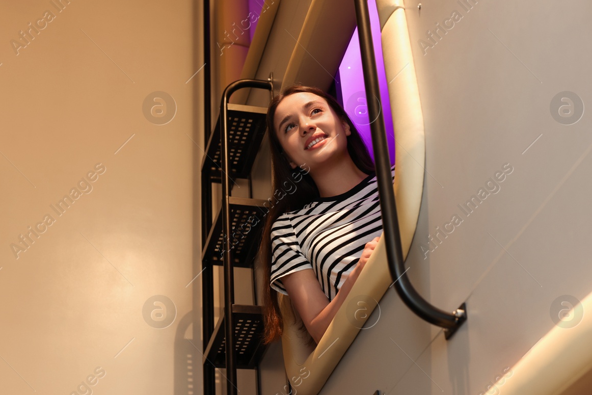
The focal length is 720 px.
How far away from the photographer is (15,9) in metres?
3.40

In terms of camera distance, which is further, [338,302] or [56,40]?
[56,40]

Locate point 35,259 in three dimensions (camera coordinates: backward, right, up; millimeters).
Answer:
(-2859, -1053, -249)

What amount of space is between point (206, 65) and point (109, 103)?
479 millimetres

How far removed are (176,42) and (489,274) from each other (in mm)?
2674

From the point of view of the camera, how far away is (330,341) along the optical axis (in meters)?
1.82

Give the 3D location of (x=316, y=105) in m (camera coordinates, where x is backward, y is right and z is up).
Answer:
(-2.21, 0.06, 0.28)

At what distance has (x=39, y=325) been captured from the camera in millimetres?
2723

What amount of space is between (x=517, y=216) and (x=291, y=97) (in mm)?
1225

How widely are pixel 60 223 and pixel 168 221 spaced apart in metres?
0.45

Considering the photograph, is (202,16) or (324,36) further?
(202,16)

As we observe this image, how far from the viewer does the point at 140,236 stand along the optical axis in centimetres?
302

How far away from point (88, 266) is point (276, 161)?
105 cm

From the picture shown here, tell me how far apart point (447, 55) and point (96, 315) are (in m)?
1.90

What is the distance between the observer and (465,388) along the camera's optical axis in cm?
124

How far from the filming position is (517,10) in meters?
1.20

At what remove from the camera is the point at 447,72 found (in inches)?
56.9

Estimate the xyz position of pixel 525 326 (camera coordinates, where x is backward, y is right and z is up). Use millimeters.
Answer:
(-1092, 343, -193)

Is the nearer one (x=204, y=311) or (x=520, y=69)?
(x=520, y=69)

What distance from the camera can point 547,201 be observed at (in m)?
1.06

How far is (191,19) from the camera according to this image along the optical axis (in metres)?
3.66

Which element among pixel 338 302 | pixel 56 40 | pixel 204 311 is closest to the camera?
pixel 338 302

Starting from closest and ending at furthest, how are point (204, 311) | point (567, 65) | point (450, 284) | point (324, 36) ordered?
1. point (567, 65)
2. point (450, 284)
3. point (324, 36)
4. point (204, 311)
